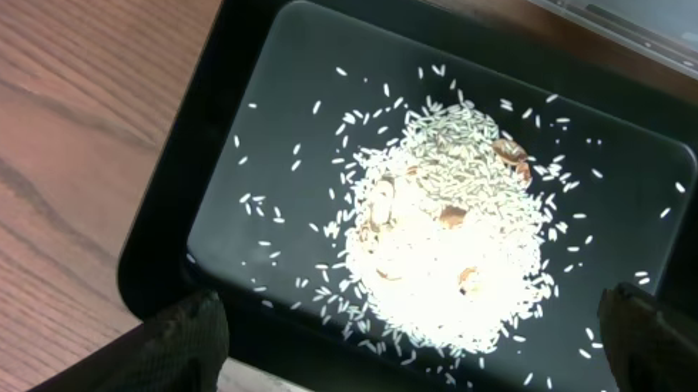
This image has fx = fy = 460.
How far forward of the tool tip is the black tray located at (309, 20), along the tool axis (centimetres)? Roughly is fine. Spell it out.
nineteen centimetres

Before grasping the black tray located at (309, 20), does the gripper need to go left?
yes

